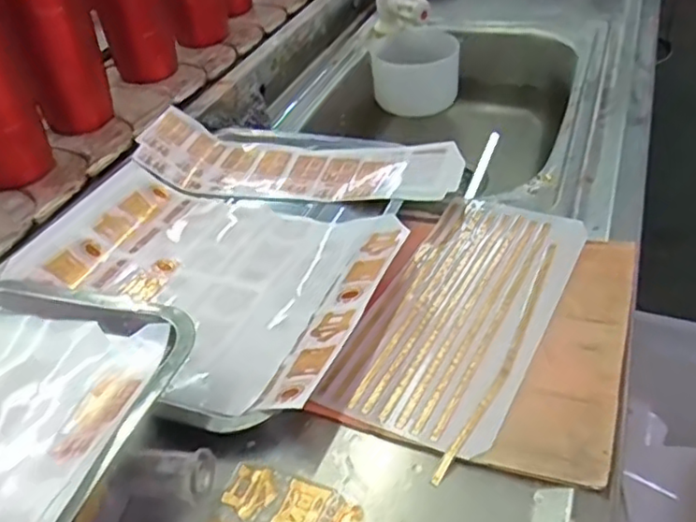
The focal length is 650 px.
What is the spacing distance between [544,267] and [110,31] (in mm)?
589

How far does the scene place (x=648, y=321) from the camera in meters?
1.04

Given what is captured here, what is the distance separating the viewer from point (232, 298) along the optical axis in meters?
0.52

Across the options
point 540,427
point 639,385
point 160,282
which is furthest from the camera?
point 639,385

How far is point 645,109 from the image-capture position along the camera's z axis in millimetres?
641

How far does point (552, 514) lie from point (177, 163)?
0.48 meters

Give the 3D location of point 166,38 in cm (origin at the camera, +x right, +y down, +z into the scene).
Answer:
(-22.7, -27.9, 81.4)

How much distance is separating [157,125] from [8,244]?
0.617 ft

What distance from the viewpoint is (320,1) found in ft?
3.06

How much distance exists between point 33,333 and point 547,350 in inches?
13.95

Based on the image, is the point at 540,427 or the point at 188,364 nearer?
the point at 540,427

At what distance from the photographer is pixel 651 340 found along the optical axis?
1040 millimetres

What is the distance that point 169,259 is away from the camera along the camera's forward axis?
56.8 centimetres

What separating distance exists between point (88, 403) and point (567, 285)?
0.35 meters

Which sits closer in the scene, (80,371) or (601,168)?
(80,371)

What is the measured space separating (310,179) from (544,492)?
377mm

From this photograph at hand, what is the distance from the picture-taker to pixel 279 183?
0.65 m

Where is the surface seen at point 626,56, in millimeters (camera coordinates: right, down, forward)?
(335, -246, 769)

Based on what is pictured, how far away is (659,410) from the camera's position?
1.05 m

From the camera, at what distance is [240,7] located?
0.93 m

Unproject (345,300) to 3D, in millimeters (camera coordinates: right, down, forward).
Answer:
(-2, 29, 472)

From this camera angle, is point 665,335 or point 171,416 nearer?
point 171,416

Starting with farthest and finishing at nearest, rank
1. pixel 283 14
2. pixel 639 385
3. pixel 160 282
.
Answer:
pixel 639 385, pixel 283 14, pixel 160 282
